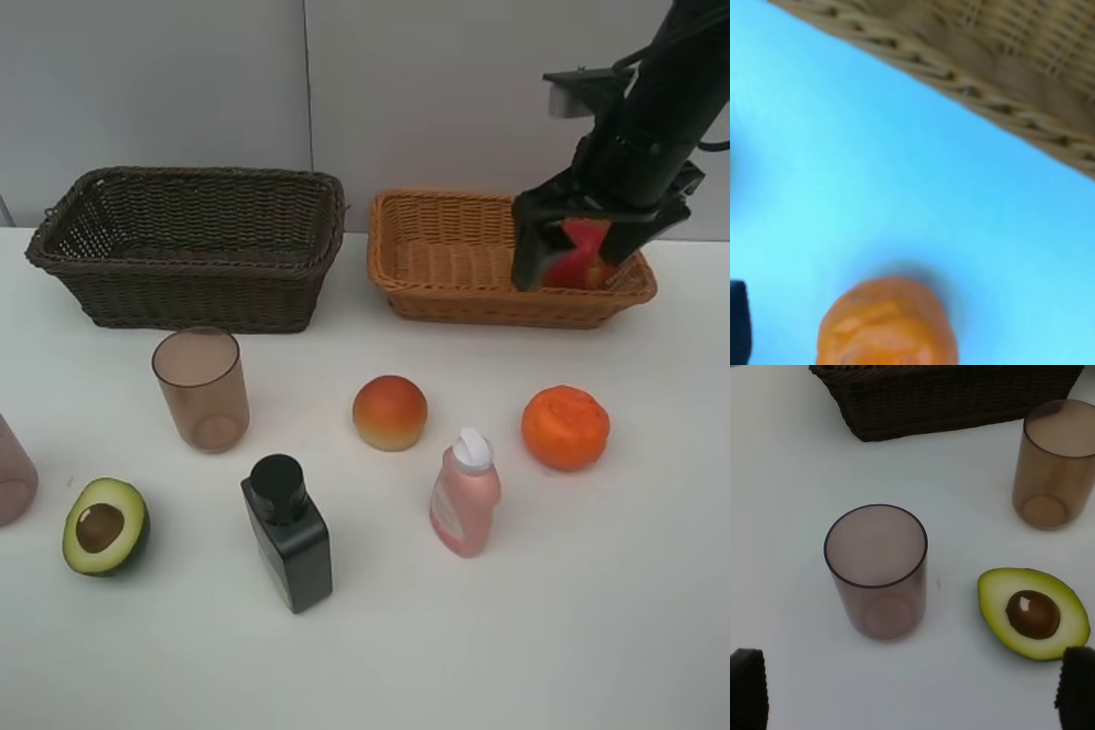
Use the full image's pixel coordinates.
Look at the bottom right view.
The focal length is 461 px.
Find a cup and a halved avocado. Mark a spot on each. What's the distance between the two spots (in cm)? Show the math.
Cup: at (875, 570), depth ≈ 39.5 cm
Halved avocado: at (1033, 612), depth ≈ 34.1 cm
Difference in the image plane ≈ 12.1 cm
Depth difference = 39.5 − 34.1 = 5.4 cm
Distance = √(difference in the image plane² + depth difference²) = √(12.1² + 5.4²) = 13.3 cm
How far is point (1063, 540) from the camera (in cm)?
43.2
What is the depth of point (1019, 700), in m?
0.350
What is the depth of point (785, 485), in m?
0.492
